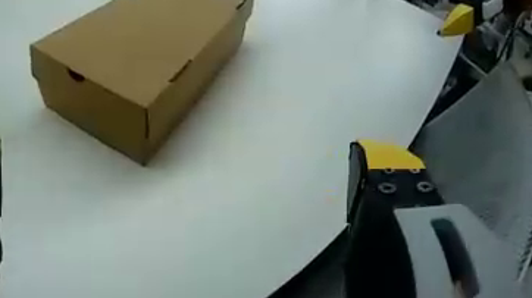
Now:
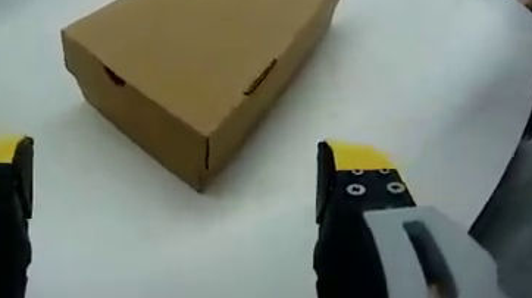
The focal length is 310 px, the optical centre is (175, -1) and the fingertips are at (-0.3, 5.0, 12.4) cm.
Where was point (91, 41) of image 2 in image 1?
[56, 51]
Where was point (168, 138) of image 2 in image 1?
[117, 119]
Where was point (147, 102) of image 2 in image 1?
[100, 90]
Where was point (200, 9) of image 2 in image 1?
[134, 28]
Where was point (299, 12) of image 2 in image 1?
[209, 28]
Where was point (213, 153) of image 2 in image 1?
[152, 127]
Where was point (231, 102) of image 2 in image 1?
[161, 85]
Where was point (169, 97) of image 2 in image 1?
[117, 85]
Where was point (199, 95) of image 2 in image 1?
[138, 83]
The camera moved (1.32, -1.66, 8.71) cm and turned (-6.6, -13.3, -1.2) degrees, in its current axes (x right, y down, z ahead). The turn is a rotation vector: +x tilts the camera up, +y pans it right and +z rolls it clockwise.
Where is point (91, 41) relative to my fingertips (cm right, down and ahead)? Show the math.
Match in image 1: (56, 51)
Lens distortion: too large to triangulate
Estimated depth ≈ 23.5 cm
Right of the camera ≈ -6.6 cm
Down from the camera ≈ 3.3 cm
Offset = (right, down, depth) - fingertips = (-6.6, 3.3, 23.5) - (-0.3, 5.0, 12.4) = (-6.3, -1.7, 11.1) cm
Is that point where the fingertips would close? no
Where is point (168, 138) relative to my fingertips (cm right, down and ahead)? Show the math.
Match in image 1: (117, 119)
Lens distortion: small
Without the rotation = (117, 119) rotated by (6.6, 13.3, 1.2) degrees = (188, 77)
Disparity in y = 77 - 138 = -61 px
Pixels from centre = 77 - (-1) = 78 px
Depth = (focal length × move down - pixels from centre × move ahead) / disparity = (310 × (-1.66) - 78 × 8.71) / (-61) = (-514.6 - 679.38) / (-61) = -1193.98 / (-61) = 19.6 cm
Right of the camera ≈ -0.5 cm
Down from the camera ≈ 9.4 cm
Offset = (right, down, depth) - fingertips = (-0.5, 9.4, 19.6) - (-0.3, 5.0, 12.4) = (-0.2, 4.4, 7.2) cm
Is that point where the fingertips would close? no
